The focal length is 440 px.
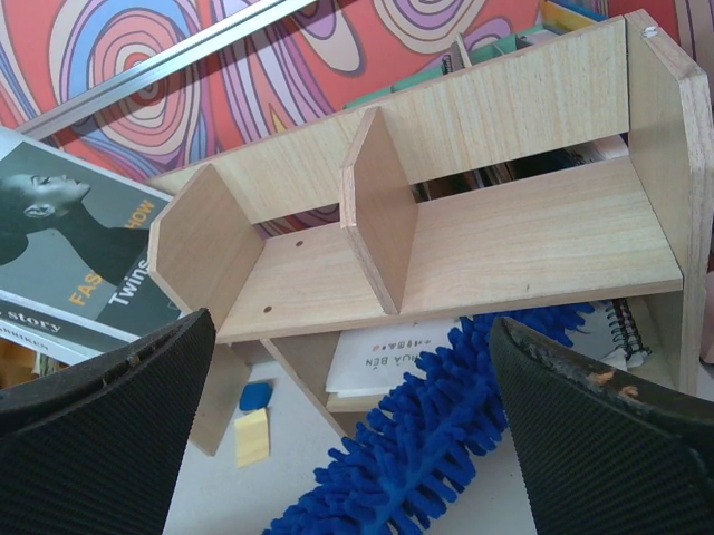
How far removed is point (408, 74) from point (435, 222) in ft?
1.276

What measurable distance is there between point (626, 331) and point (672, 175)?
0.163 m

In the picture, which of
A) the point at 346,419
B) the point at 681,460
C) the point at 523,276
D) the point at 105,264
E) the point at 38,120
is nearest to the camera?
the point at 681,460

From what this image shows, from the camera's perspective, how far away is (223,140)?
753 millimetres

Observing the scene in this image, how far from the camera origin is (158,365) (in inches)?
4.25

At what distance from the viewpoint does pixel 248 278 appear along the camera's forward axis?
1.538ft

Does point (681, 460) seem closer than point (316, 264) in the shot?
Yes

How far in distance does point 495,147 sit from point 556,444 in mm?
312

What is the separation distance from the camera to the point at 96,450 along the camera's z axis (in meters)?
0.083

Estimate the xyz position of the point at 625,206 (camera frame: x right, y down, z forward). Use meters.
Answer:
(0.197, -0.048, 0.321)

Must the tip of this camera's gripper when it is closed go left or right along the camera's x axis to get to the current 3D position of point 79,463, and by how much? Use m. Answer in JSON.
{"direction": "left", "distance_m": 0.047}

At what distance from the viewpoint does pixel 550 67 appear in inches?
12.53

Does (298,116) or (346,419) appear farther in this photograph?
(298,116)

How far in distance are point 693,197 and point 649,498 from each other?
0.704 feet

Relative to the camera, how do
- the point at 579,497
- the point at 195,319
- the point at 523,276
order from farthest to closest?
the point at 523,276
the point at 195,319
the point at 579,497

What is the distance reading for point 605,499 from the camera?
8.3cm

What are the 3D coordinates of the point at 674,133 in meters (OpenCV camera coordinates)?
(0.171, -0.075, 0.234)

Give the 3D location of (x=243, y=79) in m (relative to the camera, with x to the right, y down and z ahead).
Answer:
(-0.176, -0.303, 0.691)

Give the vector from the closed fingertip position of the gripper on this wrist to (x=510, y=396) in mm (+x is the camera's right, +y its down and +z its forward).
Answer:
(48, 20, -17)

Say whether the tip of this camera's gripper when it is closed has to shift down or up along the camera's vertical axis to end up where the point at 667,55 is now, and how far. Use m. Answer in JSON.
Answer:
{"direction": "up", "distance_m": 0.135}

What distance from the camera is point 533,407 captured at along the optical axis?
0.378 ft

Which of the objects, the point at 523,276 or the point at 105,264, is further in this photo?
the point at 105,264

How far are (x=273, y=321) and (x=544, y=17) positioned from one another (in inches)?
22.00

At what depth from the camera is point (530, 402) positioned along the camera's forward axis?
117mm

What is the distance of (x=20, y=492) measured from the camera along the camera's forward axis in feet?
0.217

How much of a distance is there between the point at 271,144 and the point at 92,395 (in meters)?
0.363

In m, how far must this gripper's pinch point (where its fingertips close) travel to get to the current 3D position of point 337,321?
0.213
